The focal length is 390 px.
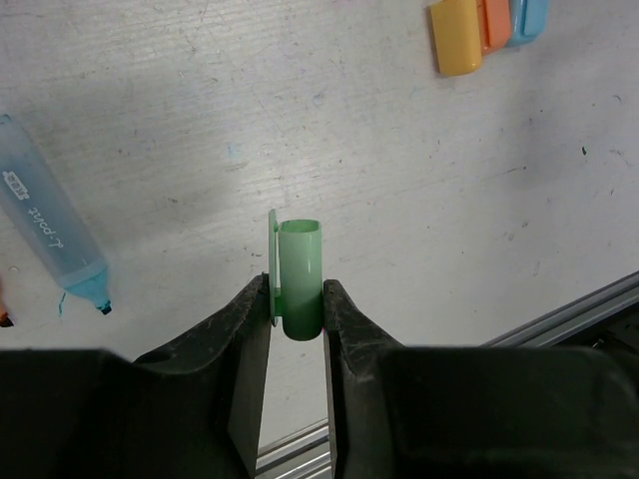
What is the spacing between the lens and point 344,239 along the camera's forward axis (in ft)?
0.833

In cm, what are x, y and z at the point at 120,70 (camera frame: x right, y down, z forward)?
(-8.6, -7.8, 17.5)

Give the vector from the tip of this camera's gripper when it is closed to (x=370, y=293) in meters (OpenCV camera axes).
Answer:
(0.047, 0.019, 0.129)

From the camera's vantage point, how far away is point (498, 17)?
0.710ft

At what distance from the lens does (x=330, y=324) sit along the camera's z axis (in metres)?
0.098

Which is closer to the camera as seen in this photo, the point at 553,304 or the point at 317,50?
the point at 317,50

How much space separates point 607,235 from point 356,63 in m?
0.303

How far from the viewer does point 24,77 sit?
16.3 cm

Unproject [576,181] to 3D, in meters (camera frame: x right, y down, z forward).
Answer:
(0.216, -0.051, 0.317)

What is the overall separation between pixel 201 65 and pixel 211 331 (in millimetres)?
146

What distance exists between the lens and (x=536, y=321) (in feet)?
1.212

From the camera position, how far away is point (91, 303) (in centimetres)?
20.8

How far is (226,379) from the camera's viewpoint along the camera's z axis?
0.076m

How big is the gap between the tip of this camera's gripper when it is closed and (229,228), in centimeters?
8.7

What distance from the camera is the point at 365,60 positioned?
0.216 m

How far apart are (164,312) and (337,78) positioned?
0.540ft

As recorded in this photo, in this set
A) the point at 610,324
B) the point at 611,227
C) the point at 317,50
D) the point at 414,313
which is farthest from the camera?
the point at 610,324

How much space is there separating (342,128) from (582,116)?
0.660 ft

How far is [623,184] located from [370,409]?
40.4 cm

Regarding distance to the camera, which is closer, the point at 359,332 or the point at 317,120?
the point at 359,332

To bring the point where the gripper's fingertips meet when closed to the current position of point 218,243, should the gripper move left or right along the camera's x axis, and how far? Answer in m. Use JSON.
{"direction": "left", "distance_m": 0.048}

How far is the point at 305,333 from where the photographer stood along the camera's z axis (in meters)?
0.138

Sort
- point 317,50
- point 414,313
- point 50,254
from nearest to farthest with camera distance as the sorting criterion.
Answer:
point 50,254 → point 317,50 → point 414,313

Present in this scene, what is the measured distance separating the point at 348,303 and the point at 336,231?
0.138 meters

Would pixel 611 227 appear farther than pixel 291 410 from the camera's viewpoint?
Yes

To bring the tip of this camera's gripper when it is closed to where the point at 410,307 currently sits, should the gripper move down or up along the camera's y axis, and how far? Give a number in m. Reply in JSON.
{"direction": "down", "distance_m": 0.033}

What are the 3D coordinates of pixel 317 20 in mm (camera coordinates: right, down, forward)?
(3, -114, 199)
